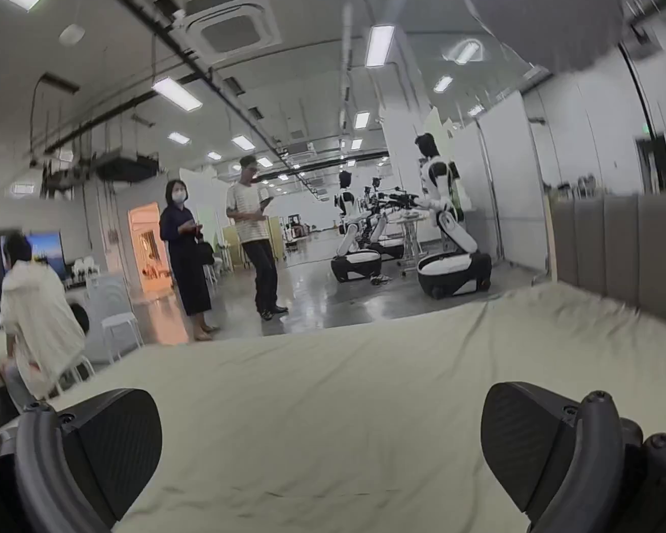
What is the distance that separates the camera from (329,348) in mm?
965

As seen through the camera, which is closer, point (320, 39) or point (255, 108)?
point (320, 39)

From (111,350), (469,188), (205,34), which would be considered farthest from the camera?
(469,188)

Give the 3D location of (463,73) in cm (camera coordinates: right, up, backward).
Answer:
(396.4, 561.6, -674.7)

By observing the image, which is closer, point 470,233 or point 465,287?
point 465,287

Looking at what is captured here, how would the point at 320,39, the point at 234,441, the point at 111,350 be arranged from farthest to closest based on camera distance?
1. the point at 320,39
2. the point at 111,350
3. the point at 234,441

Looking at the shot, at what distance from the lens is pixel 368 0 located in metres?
3.999

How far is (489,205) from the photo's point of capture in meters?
3.294

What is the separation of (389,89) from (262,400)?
6.854m

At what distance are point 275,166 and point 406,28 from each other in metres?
5.564

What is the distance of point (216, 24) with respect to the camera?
2211 mm

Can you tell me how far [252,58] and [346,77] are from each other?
239.5 centimetres

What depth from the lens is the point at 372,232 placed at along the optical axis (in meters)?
5.441

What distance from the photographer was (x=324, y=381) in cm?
74.6

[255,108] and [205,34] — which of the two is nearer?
[205,34]

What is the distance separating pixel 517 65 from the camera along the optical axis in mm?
6153

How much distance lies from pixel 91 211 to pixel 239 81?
5363mm

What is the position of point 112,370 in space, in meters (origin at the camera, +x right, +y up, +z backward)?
(-0.894, -0.442, -0.909)

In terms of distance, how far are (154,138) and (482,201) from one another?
8723mm

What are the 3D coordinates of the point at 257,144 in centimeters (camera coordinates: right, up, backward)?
(-228.6, 372.3, -812.7)

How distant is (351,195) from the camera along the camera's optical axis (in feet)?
12.967

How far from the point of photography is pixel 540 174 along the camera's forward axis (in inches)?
85.14

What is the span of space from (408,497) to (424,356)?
18.71 inches
